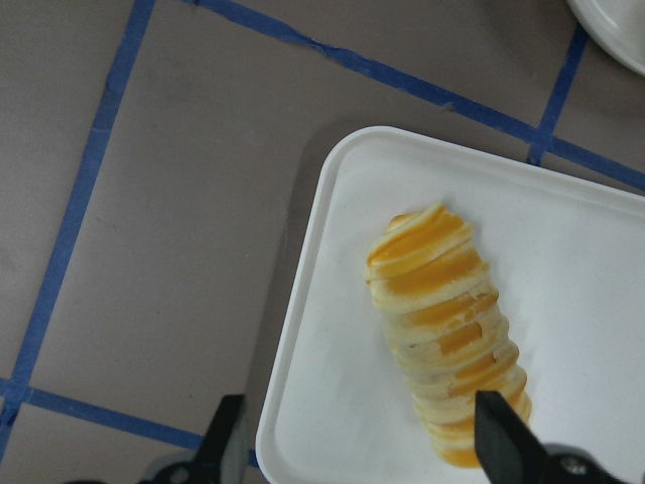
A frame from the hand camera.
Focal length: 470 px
**Is it an upward or downward move in the gripper's image to point at the tray near (x=560, y=237)?**
Up

**Which way is the tray near (x=560, y=237) from the fingertips, left or right, and how far in cm?**
Right: 13.3 centimeters

